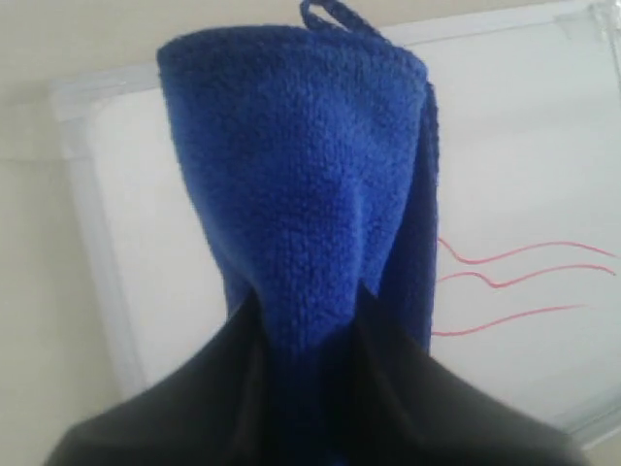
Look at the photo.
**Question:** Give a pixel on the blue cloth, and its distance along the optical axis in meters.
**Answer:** <300, 184>, 0.098 metres

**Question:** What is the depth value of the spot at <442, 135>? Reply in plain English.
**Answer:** 0.326 metres or so.

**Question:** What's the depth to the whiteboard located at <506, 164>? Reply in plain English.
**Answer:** 0.340 metres, roughly.

